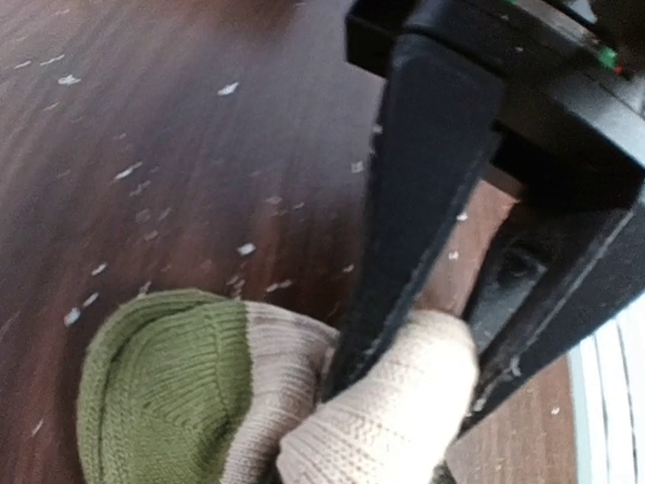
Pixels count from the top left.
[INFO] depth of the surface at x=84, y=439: 8.1 centimetres
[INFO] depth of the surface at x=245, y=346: 10.4 centimetres
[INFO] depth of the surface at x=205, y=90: 15.1 centimetres
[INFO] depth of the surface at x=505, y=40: 5.9 centimetres
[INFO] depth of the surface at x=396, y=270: 7.5 centimetres
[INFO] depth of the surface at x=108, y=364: 9.0 centimetres
